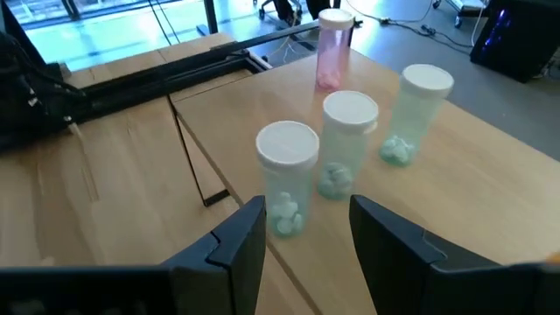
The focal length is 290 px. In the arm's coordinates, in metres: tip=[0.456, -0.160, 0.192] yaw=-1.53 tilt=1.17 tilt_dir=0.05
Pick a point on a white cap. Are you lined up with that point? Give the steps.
White cap: at (286, 139)
Spot straight below the gripper: (307, 266)
Gap right in the picture ≈ -0.010 m
Gap up in the picture ≈ 0.025 m
Picture right, in the arm's axes = (cos(yaw), sin(yaw)) = (cos(-1.53), sin(-1.53)) = (0.041, -0.999)
Picture up, in the arm's axes = (-sin(yaw), cos(yaw)) = (0.999, 0.041)
Move = gap right × picture right + gap up × picture up = -0.010 × (0.041, -0.999) + 0.025 × (0.999, 0.041) = (0.025, 0.011) m
New position = tip + move = (0.456, -0.160) + (0.025, 0.011) = (0.481, -0.149) m
Distance to move = √(0.025² + 0.011²) = 0.027 m
Lined up (within 0.02 m)? 0.027 ≥ 0.02, so no
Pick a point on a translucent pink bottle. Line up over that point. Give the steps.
Translucent pink bottle: at (335, 18)
Spot straight below the gripper: (307, 266)
Gap right in the picture ≈ 0.025 m
Gap up in the picture ≈ 0.155 m
Picture right, in the arm's axes = (cos(yaw), sin(yaw)) = (cos(-1.53), sin(-1.53)) = (0.041, -0.999)
Picture up, in the arm's axes = (-sin(yaw), cos(yaw)) = (0.999, 0.041)
Move = gap right × picture right + gap up × picture up = 0.025 × (0.041, -0.999) + 0.155 × (0.999, 0.041) = (0.156, -0.019) m
New position = tip + move = (0.456, -0.160) + (0.156, -0.019) = (0.612, -0.179) m
Distance to move = √(0.156² + (-0.019)²) = 0.157 m
Lined up to begin with (within 0.02 m)? 0.157 ≥ 0.02, so no
